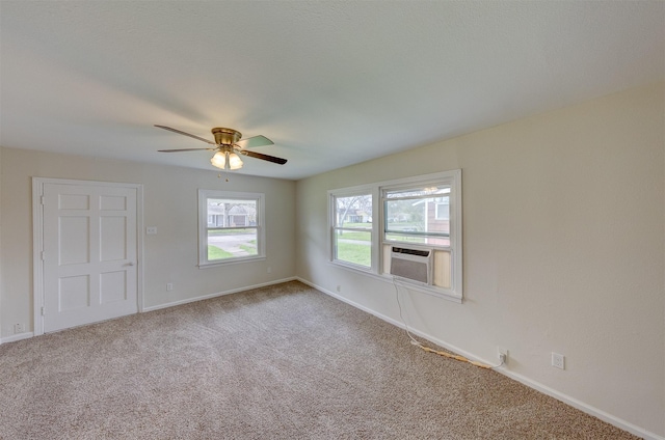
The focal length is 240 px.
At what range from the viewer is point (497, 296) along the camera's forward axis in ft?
7.38

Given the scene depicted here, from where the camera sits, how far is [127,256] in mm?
3545

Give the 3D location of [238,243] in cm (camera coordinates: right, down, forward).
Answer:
(-186, 46, 469)

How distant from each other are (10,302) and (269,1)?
14.7ft

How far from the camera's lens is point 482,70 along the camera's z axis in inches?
53.7

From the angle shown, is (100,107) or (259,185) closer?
(100,107)

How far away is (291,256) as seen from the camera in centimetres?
532

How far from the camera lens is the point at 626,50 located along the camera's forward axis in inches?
47.7

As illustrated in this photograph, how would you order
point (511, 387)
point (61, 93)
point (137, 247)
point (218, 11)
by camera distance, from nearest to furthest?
point (218, 11) → point (61, 93) → point (511, 387) → point (137, 247)

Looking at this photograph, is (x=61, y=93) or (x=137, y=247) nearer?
(x=61, y=93)

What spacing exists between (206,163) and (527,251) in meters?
4.13

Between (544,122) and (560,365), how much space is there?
77.4 inches

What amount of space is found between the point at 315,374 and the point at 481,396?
1418 mm

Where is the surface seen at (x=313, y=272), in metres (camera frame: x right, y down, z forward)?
(-0.39, 1.07, 4.86)

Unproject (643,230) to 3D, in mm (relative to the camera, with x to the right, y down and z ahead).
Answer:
(2042, 72, 1560)

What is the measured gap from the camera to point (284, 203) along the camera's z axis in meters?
5.18

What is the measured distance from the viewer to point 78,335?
294 centimetres

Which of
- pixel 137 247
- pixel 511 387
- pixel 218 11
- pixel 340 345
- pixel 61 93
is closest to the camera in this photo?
pixel 218 11

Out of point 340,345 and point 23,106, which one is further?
point 340,345

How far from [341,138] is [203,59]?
149 centimetres

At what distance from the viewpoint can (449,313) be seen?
8.63ft

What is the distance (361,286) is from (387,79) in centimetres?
300

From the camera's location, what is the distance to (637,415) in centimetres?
162
